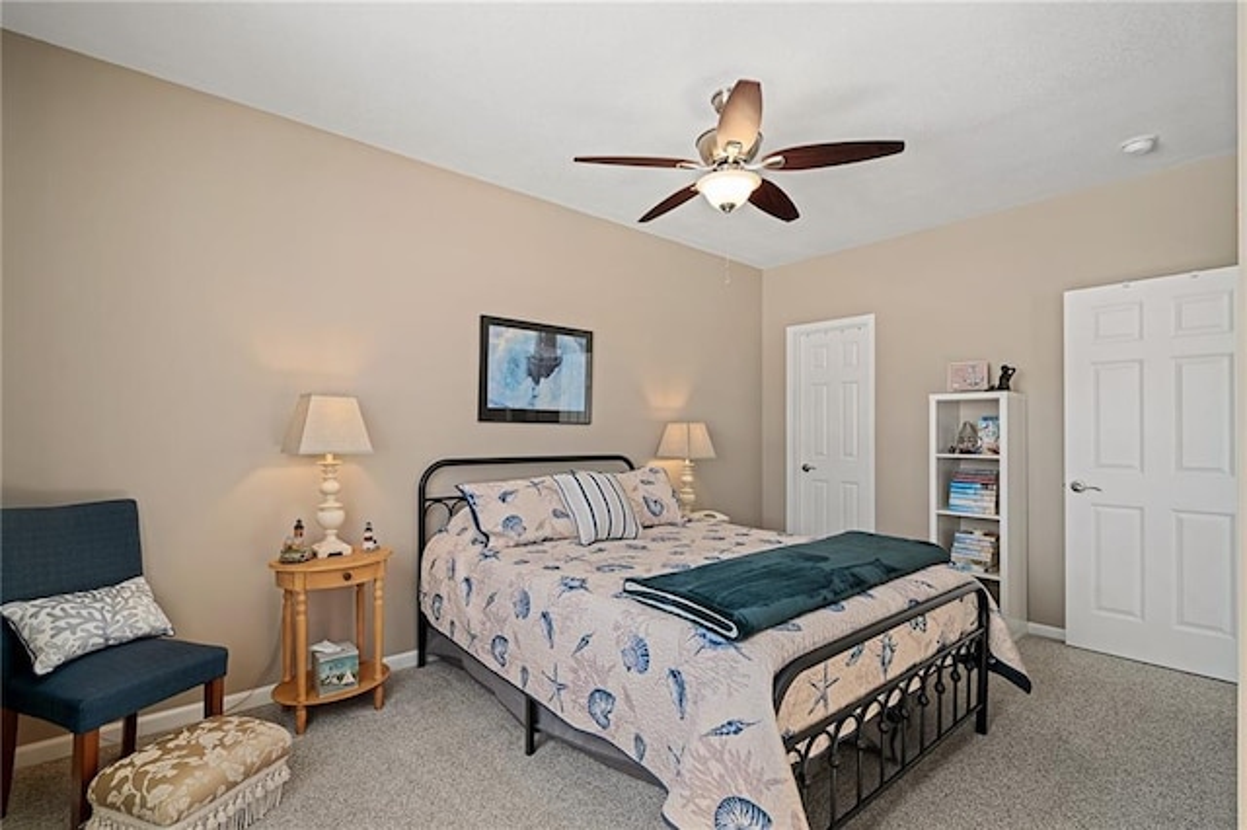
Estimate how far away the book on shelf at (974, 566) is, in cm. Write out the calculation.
Edge pixels: (950, 562), (998, 571)
Actual size ≈ 32.0 cm
Apparent size = √((998 − 950)² + (571 − 562)²) = 49 px
Focal length ≈ 640 px
Distance = focal length × actual size ÷ apparent size = 640 × 32.0 ÷ 49 = 418.0 cm
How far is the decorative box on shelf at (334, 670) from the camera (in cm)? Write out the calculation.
Edge pixels: (326, 640), (326, 694)
Actual size ≈ 23.8 cm
Apparent size = 694 − 640 = 54 px
Distance = focal length × actual size ÷ apparent size = 640 × 23.8 ÷ 54 = 282.1 cm
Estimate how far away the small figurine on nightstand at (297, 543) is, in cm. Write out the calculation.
Edge pixels: (299, 518), (299, 563)
Actual size ≈ 20.3 cm
Apparent size = 563 − 518 = 45 px
Distance = focal length × actual size ÷ apparent size = 640 × 20.3 ÷ 45 = 288.7 cm
